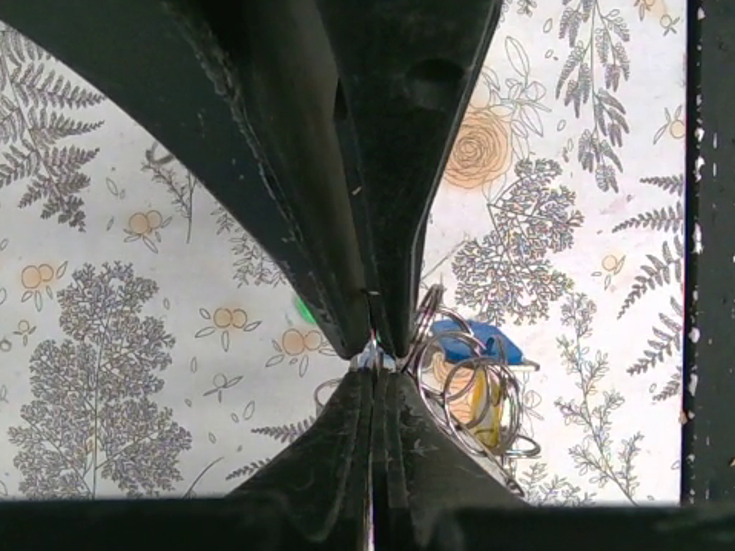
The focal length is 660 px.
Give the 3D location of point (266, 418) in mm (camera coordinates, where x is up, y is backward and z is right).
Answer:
(-72, -331, -51)

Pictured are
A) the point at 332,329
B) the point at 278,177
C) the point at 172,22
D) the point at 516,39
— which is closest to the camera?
the point at 172,22

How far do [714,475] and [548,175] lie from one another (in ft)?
0.580

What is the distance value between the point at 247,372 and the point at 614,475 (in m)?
0.194

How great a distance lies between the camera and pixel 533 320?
32.6 cm

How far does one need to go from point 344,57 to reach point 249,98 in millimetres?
15

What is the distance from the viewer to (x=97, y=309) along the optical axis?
12.94 inches

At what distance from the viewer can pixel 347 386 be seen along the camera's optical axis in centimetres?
12.8

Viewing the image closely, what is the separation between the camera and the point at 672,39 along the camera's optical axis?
319mm

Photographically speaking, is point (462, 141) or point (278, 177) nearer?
point (278, 177)

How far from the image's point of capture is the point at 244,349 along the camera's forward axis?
32.9cm

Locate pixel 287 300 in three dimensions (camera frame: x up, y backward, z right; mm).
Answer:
(-12, -327, -39)

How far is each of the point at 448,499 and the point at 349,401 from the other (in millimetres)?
44

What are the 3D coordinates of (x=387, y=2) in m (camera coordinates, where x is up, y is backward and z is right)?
(0.028, -0.068, 0.002)

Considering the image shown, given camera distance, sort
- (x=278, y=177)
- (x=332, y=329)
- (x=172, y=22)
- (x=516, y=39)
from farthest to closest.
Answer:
(x=516, y=39), (x=332, y=329), (x=278, y=177), (x=172, y=22)

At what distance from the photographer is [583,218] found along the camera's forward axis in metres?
0.324

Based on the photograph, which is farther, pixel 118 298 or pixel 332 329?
pixel 118 298

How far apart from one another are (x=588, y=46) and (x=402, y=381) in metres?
0.251

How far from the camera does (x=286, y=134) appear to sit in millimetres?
94

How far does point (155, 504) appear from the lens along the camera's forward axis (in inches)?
1.33

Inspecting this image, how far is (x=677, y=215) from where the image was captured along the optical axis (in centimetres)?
32.3

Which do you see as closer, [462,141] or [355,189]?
[355,189]
